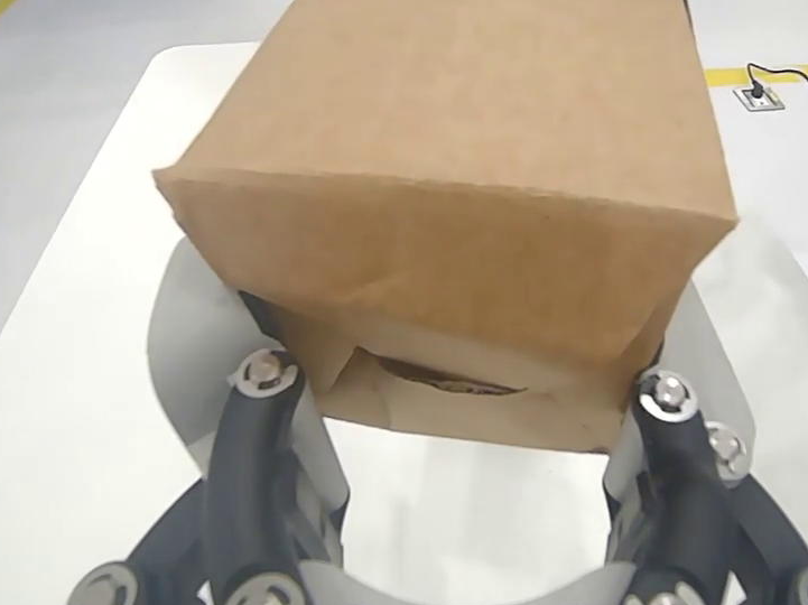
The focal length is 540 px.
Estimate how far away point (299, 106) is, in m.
0.084
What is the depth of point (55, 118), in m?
1.637
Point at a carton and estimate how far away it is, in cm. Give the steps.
Pixel: (460, 130)
Opposite edges: (154, 181), (737, 214)
Apparent span = √((737 − 154)² + (214 − 181)²) = 584 px
Real span ≈ 8.1 cm
Distance from the camera = focal length × real span / apparent span = 540 × 8.1 / 584 = 7.5 cm
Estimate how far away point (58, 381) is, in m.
0.339
